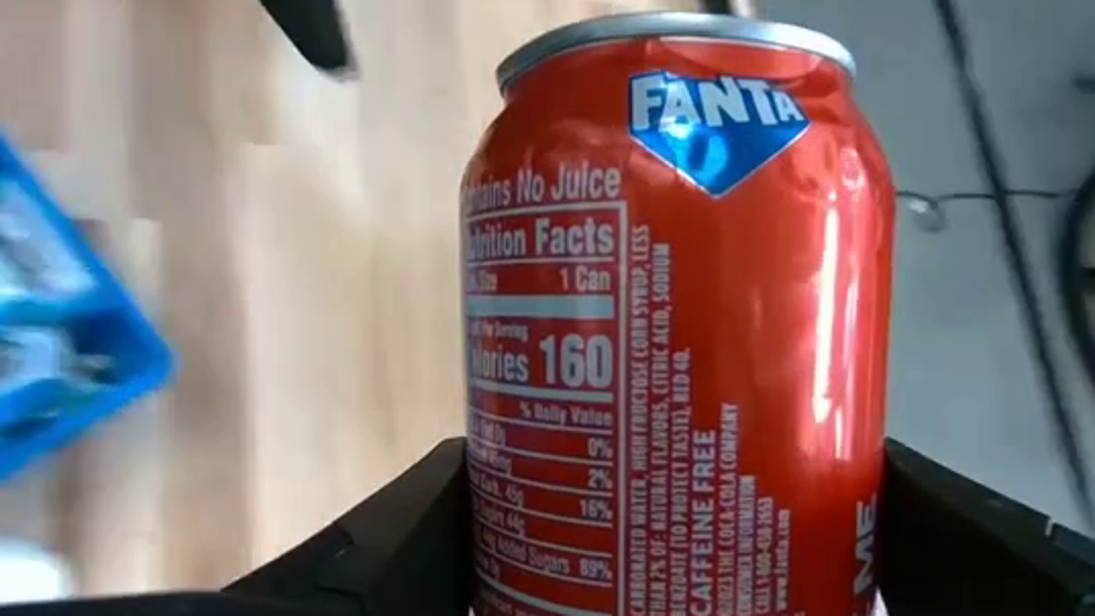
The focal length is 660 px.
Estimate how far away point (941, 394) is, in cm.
157.7
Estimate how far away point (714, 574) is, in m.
0.08
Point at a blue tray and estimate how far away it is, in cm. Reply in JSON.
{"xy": [111, 329], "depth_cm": 31.8}
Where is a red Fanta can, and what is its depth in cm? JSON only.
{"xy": [678, 186], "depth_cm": 7.4}
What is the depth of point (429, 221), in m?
0.41
